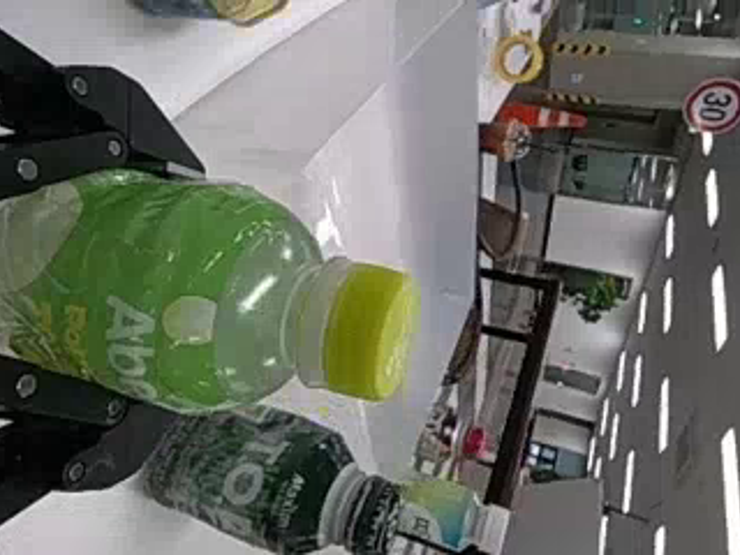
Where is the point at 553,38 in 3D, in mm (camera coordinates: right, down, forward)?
(2832, -3693, 7436)

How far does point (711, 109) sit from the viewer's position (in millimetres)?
3839

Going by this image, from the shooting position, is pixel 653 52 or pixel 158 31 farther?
pixel 653 52

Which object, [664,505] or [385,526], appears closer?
[385,526]

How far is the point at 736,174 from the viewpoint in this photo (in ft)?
20.28

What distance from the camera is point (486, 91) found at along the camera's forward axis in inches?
50.21

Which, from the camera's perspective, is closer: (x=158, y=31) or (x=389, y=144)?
(x=158, y=31)

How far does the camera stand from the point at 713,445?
4963 millimetres

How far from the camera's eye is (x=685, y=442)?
19.049 ft

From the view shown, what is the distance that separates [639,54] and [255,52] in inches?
320.31

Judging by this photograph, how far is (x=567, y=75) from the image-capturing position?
7.35 m

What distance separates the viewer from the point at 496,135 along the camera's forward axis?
1.08 metres

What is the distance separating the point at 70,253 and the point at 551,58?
27.469 ft

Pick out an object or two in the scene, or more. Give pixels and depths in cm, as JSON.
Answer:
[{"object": "green bottle", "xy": [234, 278], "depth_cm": 14.3}]

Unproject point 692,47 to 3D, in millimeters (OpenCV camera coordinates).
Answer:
(4501, -3223, 6558)

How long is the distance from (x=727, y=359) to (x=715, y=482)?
1.30 meters

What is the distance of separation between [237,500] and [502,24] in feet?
4.23

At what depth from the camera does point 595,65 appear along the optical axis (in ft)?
23.31
